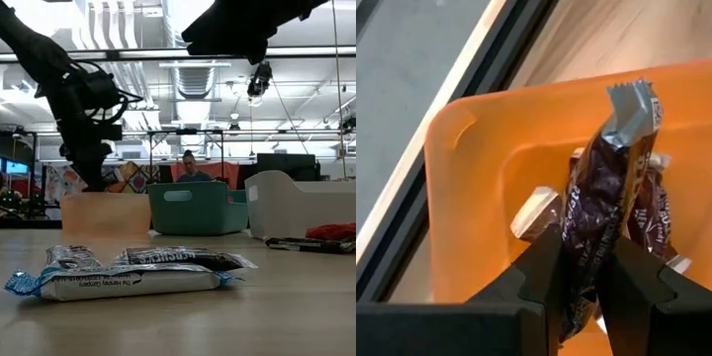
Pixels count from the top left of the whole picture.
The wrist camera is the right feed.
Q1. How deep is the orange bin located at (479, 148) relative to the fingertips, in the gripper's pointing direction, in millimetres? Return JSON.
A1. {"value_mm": 67}

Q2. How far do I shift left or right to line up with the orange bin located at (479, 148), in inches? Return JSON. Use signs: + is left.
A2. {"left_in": 1.9}

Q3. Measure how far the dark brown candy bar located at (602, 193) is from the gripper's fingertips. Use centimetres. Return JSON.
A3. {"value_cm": 3.6}

